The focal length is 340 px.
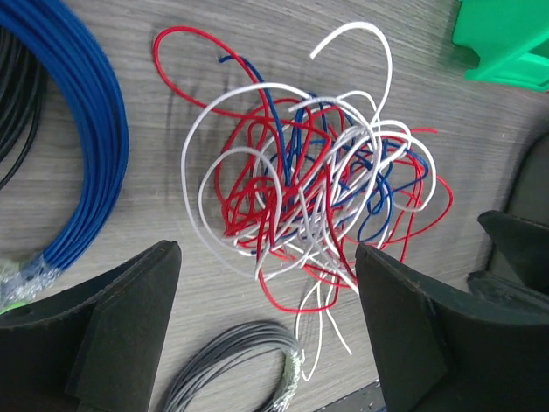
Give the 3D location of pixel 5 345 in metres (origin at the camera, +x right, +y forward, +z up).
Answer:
(-0.040, 0.050, -0.021)

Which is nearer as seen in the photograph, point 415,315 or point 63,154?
point 415,315

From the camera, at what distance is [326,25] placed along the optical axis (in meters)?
0.188

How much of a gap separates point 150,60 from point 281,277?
0.519ft

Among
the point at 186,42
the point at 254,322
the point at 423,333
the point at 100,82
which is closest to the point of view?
the point at 423,333

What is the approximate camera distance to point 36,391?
2.37 inches

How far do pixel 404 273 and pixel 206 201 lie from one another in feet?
0.380

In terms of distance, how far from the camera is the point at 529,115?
1.196ft

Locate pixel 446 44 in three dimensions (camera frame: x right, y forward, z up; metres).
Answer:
(0.126, 0.249, 0.118)

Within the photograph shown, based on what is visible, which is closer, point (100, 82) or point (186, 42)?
point (100, 82)

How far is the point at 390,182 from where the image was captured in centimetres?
27.1

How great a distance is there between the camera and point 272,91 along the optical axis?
18.4cm

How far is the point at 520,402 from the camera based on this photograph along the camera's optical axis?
5.5 centimetres

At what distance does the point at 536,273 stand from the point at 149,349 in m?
0.295

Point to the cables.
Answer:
(309, 206)

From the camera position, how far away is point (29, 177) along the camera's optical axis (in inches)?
5.38

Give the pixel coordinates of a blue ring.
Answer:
(90, 153)

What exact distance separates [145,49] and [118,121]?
0.033m

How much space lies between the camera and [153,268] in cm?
11.2
